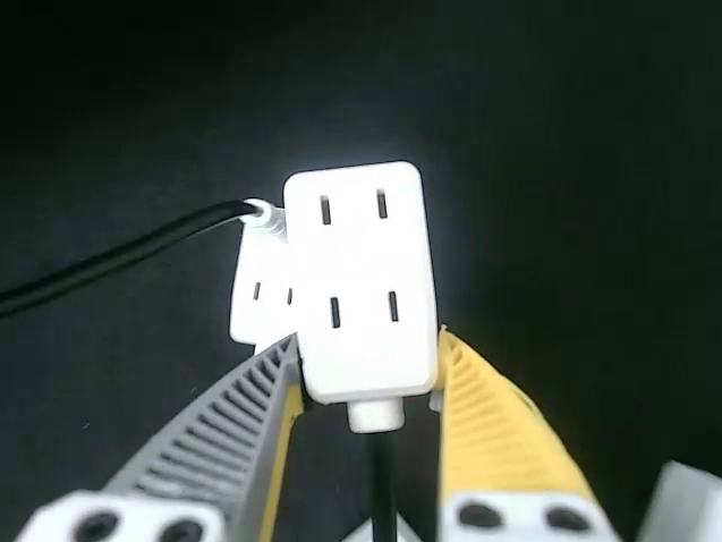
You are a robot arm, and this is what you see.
Quick one: depth of the white outlet socket at 362,284? A rough figure will do. Write numbers in words.
Answer:
eleven centimetres
Quick one: depth of point 579,277? A rough figure will do. Write numbers in words.
Answer:
nineteen centimetres
Quick one: depth of point 173,146? A rough figure will do. Write numbers in words.
Answer:
nineteen centimetres
